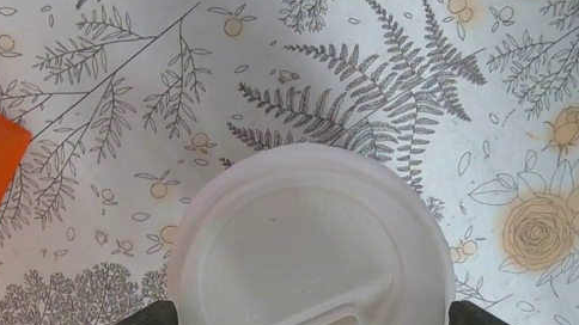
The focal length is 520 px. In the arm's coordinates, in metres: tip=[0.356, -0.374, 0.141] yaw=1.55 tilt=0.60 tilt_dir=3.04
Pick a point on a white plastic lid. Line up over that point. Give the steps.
White plastic lid: at (311, 282)
Going straight down, the gripper lands at: (315, 305)
Offset right in the picture ≈ -0.001 m
Offset up in the picture ≈ 0.007 m
Picture right, in the arm's axes = (cos(yaw), sin(yaw)) = (cos(1.55), sin(1.55)) = (0.021, 1.000)
Picture up, in the arm's axes = (-sin(yaw), cos(yaw)) = (-1.000, 0.021)
Move = offset right × picture right + offset up × picture up = -0.001 × (0.021, 1.000) + 0.007 × (-1.000, 0.021) = (-0.007, -0.001) m
Goal = tip + move = (0.356, -0.374) + (-0.007, -0.001) = (0.349, -0.375) m
Distance to move = √((-0.007)² + (-0.001)²) = 0.007 m
Lined up before the move (within 0.02 m)? 0.007 < 0.02, so yes
